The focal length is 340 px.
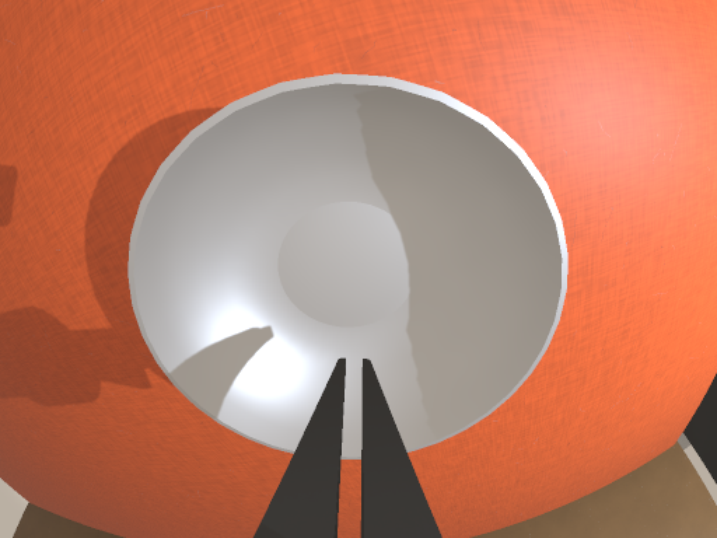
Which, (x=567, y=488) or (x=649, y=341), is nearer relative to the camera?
(x=649, y=341)

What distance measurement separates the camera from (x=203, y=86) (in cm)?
13.4

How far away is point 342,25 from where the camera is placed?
0.409ft

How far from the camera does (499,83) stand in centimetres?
13.7

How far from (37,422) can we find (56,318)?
0.898 ft

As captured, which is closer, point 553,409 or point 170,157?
point 170,157

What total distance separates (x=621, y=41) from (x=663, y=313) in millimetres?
227

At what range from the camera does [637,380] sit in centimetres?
25.1

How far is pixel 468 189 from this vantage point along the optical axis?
0.139 metres

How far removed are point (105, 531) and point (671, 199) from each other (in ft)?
4.127

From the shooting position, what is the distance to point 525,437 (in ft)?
0.893

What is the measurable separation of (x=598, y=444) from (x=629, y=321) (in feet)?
0.704

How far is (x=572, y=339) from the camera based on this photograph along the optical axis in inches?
8.44

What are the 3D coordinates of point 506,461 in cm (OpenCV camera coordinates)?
(15.6, 20.4, 29.2)

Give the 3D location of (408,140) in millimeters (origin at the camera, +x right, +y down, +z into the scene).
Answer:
(20, -52, 128)

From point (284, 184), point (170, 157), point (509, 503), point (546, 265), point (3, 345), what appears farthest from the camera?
point (509, 503)

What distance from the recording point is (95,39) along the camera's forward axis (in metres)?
0.113
